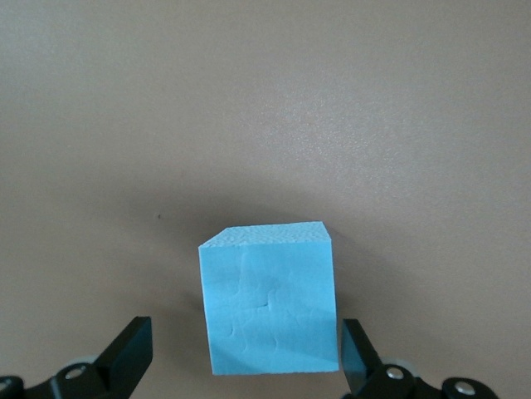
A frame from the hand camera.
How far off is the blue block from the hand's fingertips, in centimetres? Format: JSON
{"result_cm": 4.6}

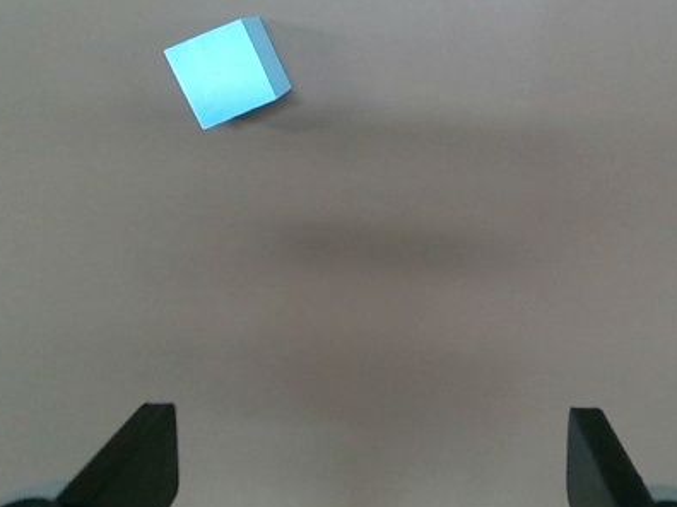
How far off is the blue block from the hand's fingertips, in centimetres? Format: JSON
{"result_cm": 35.3}

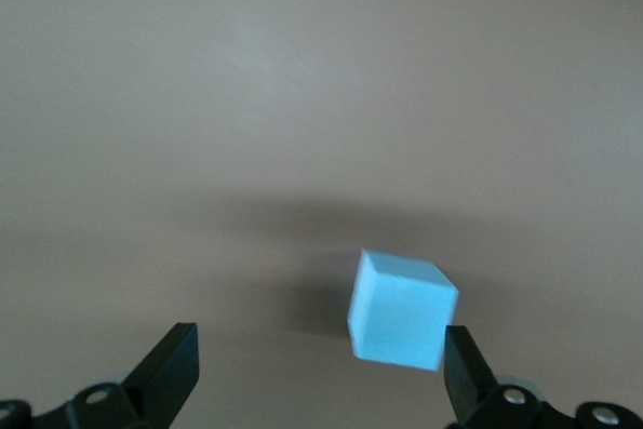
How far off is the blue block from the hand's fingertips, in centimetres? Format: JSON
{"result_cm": 11.3}

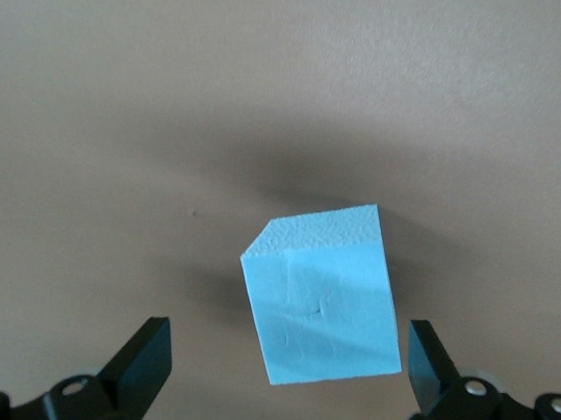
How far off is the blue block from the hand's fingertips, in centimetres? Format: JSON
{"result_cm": 2.7}

